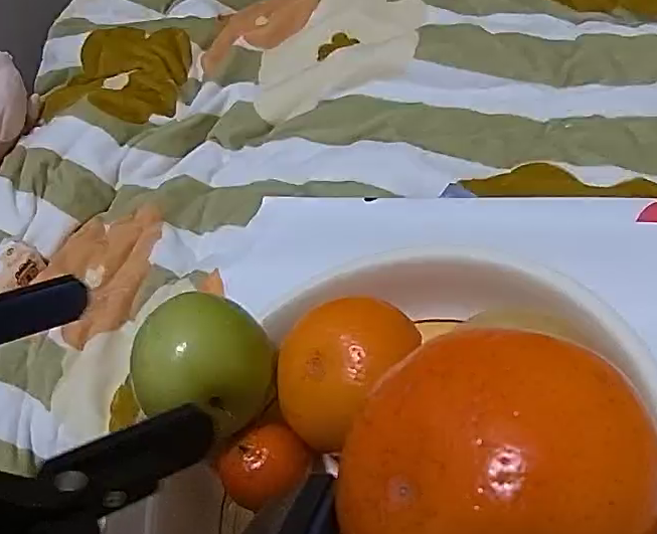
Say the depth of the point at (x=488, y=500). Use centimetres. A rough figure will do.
It's 8 centimetres away.
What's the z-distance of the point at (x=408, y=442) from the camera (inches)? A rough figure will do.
It's 4 inches away.
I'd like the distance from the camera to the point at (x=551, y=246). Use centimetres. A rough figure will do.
Roughly 26 centimetres.
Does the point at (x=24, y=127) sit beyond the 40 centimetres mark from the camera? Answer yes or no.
Yes.
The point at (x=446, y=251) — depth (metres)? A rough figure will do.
The depth is 0.24 metres.
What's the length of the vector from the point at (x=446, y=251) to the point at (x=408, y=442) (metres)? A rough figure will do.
approx 0.15 metres
